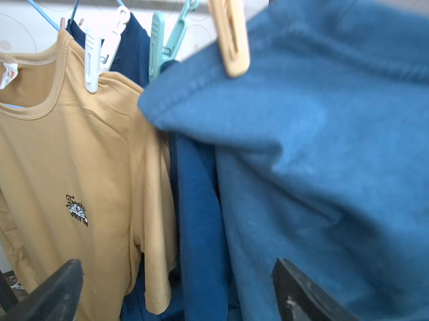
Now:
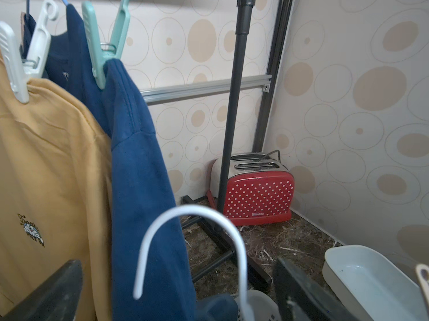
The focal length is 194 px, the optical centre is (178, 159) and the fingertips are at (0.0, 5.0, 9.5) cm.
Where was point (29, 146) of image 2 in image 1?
[91, 130]
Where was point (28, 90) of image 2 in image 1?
[99, 82]
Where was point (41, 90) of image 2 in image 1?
[111, 81]
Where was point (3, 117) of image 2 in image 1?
[70, 105]
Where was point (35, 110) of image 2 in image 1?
[102, 98]
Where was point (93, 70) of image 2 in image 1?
[150, 69]
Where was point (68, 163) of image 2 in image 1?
[123, 147]
